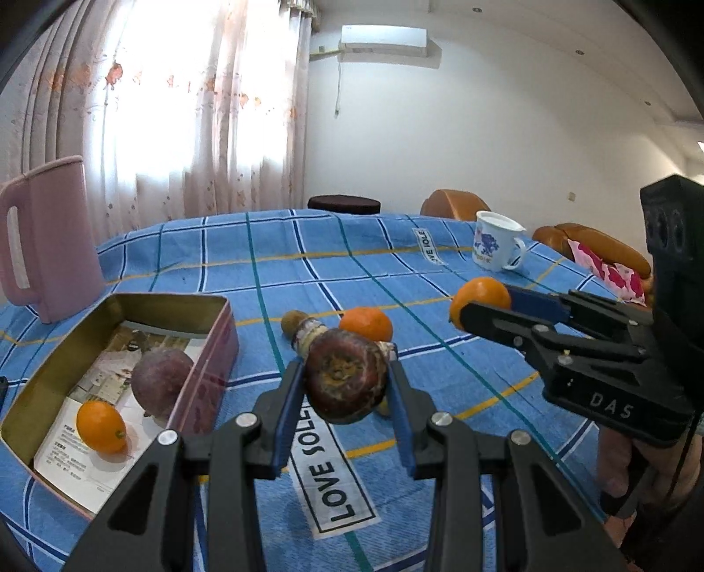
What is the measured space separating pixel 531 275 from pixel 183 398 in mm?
556

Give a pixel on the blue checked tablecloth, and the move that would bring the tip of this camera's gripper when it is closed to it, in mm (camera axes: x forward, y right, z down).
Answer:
(440, 396), offset (62, 76, 40)

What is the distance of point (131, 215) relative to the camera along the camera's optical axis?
0.82m

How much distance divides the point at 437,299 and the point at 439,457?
0.946 ft

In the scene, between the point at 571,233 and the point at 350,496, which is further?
the point at 571,233

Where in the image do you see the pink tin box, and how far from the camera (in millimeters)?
(211,387), 159 millimeters

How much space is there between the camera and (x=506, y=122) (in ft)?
6.05

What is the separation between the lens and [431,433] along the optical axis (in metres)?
0.07

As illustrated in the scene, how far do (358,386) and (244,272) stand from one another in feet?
1.00

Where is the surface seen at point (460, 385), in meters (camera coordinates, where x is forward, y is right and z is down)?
(0.204, 0.098, 0.071)

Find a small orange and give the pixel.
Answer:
[101, 427]

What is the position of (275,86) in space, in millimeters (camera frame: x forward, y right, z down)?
(1538, -529, -1657)

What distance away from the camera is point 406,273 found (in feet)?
1.32

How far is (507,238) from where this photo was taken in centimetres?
41.6

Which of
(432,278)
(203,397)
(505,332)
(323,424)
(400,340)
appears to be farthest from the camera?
(432,278)

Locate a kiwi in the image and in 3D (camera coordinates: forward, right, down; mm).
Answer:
(294, 320), at (238, -45, 17)

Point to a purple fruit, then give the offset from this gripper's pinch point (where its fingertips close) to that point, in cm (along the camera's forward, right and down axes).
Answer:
(161, 383), offset (-0.1, -11.0, 1.5)

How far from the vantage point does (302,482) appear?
12.6cm

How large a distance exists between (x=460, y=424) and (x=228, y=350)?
0.588 ft

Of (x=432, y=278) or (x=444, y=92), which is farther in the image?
(x=444, y=92)

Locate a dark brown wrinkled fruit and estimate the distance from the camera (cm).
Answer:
(346,379), 10.5 cm

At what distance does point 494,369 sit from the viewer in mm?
219

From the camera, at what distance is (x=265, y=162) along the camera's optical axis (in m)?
1.81
